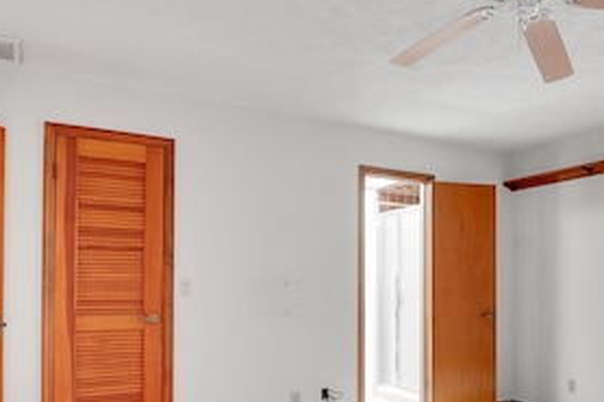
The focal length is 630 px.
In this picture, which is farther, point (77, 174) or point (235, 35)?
point (77, 174)

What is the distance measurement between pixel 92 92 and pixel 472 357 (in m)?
3.60

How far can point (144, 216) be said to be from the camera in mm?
4340

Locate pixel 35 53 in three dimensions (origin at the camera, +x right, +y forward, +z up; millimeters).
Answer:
(-1423, 3901, 786)

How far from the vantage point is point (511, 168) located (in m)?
5.81

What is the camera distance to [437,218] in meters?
5.41

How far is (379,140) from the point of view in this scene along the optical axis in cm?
522

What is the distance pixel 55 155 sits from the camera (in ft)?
13.7

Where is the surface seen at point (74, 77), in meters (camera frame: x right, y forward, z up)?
(-1.33, 4.24, 0.72)

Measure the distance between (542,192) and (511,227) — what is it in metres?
0.46

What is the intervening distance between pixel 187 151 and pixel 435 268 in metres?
2.27

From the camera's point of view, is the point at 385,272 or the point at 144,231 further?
the point at 385,272

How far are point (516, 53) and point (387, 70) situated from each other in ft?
2.45

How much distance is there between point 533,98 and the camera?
13.6ft

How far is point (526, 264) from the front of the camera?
5602 mm

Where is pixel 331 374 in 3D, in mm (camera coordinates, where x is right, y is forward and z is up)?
(241, 4782, -1353)

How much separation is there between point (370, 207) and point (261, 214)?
9.34 feet

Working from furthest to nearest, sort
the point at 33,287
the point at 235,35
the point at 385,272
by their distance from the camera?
1. the point at 385,272
2. the point at 33,287
3. the point at 235,35

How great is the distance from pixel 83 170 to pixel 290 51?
1575 millimetres

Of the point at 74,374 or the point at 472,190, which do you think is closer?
the point at 74,374

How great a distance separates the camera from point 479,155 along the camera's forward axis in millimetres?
5724

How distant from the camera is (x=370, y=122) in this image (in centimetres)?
494

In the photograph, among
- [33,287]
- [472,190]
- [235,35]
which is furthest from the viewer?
[472,190]
